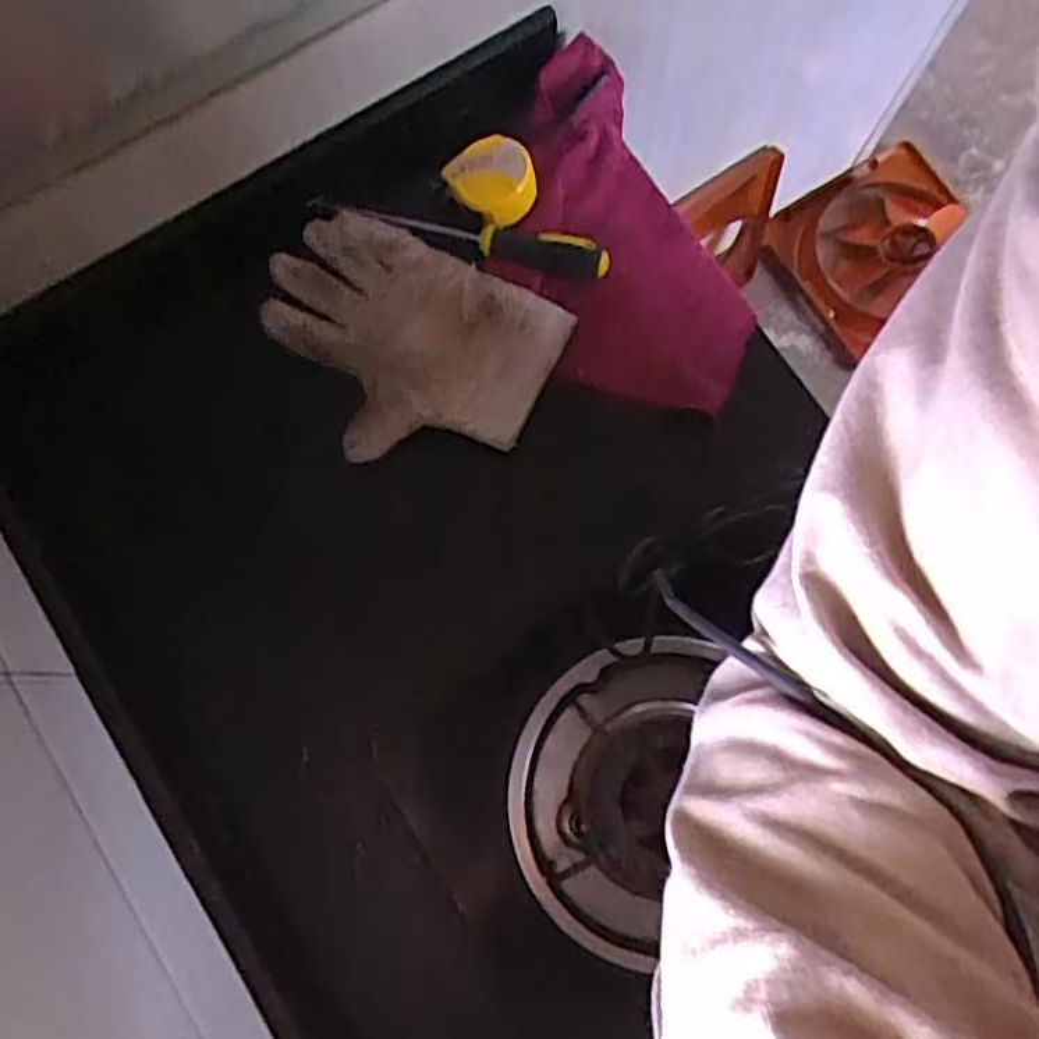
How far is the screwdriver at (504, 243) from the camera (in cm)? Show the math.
Edges: (310, 209), (610, 260)
Physical size across the view ~ 25.0 cm
Size in pixels = sqrt((610 - 310)**2 + (260 - 209)**2) = 304 px
Focal length ~ 850 px
Depth = focal length * physical size / size in pixels = 850 * 25.0 / 304 = 69.9 cm
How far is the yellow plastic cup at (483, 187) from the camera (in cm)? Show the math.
Edges: (466, 147), (523, 218)
Physical size across the view ~ 7.6 cm
Size in pixels = sqrt((523 - 466)**2 + (218 - 147)**2) = 91 px
Depth = focal length * physical size / size in pixels = 850 * 7.6 / 91 = 71.0 cm
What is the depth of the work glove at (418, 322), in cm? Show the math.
Edges: (269, 266), (540, 395)
Physical size across the view ~ 24.0 cm
Size in pixels = sqrt((540 - 269)**2 + (395 - 266)**2) = 300 px
Depth = focal length * physical size / size in pixels = 850 * 24.0 / 300 = 68.0 cm
